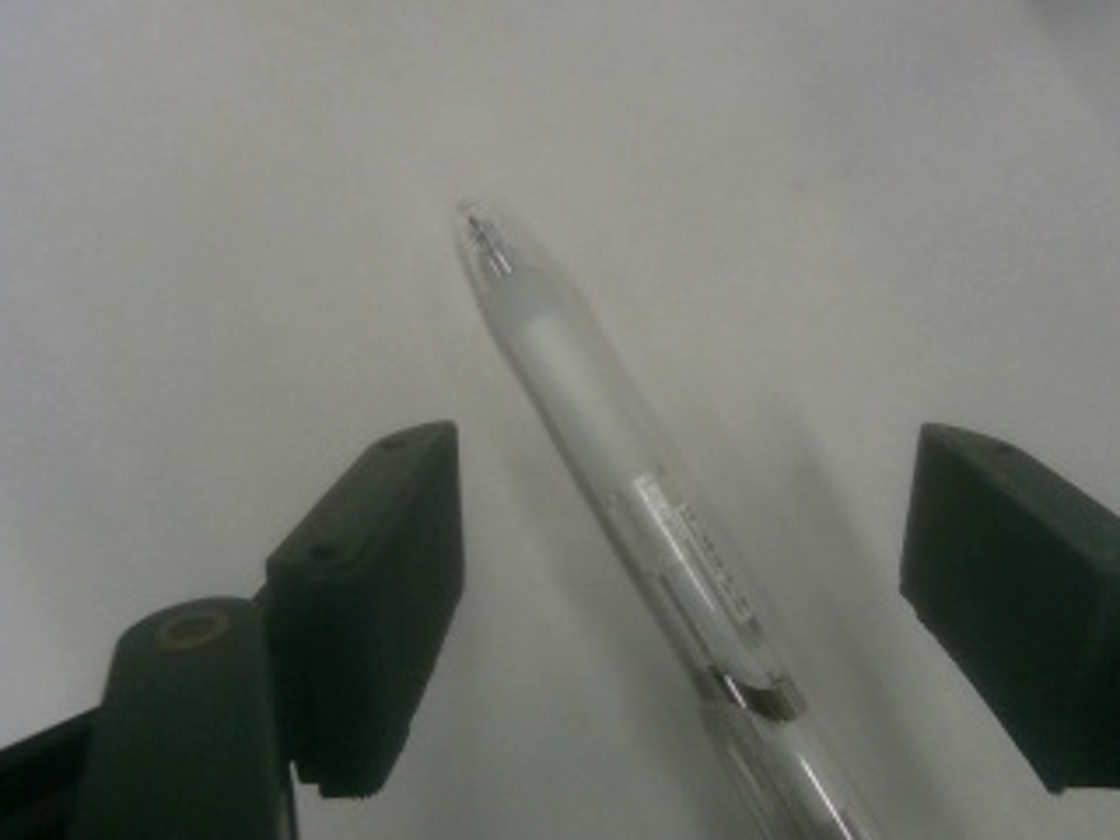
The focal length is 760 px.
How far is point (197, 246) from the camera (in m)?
0.137
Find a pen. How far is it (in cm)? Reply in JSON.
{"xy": [617, 453], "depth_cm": 13.1}
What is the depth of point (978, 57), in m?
0.137
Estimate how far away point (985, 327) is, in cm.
13.3
